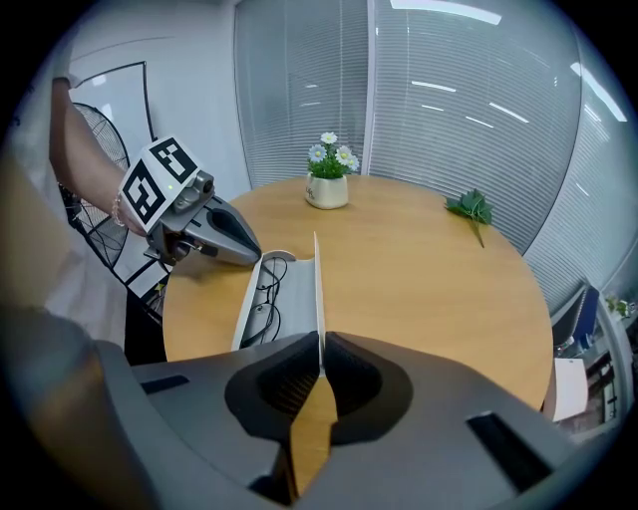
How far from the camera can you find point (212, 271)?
0.735 feet

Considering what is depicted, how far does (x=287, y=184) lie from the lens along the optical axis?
592 millimetres

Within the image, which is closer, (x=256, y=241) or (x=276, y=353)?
(x=276, y=353)

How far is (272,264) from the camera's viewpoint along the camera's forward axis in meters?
0.228

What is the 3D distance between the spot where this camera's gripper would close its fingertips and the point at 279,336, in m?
0.072

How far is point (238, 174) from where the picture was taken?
51.14 inches

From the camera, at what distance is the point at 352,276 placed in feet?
0.731

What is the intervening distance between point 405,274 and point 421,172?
0.760 metres

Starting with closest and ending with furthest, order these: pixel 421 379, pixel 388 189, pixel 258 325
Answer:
pixel 421 379, pixel 258 325, pixel 388 189

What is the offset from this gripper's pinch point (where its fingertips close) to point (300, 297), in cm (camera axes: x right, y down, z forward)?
(-1.9, 0.1, 8.5)

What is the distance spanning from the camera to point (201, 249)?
0.164m

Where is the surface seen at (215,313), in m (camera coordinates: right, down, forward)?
(-0.138, 0.076, 0.169)

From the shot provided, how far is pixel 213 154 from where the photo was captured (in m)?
1.032

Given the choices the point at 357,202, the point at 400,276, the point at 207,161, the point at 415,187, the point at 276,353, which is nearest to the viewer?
the point at 276,353

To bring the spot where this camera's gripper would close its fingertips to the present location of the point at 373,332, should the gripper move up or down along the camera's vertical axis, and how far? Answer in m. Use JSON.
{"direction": "down", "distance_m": 0.035}

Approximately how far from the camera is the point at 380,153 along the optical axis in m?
0.717

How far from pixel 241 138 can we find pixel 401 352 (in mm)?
1781

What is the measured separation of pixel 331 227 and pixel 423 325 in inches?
9.85

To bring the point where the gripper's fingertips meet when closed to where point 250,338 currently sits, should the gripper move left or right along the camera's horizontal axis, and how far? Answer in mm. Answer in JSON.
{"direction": "left", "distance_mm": 71}

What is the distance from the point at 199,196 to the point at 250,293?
0.143 m

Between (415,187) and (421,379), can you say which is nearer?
(421,379)

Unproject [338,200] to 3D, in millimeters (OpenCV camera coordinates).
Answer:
(49, -150, 390)

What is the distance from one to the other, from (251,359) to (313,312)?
0.120 meters

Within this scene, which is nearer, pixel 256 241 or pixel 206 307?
pixel 206 307

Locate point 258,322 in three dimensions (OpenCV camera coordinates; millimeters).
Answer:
(-73, 78, 162)

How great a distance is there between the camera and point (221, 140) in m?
1.036

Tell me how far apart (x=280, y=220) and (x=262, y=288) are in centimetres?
20.6
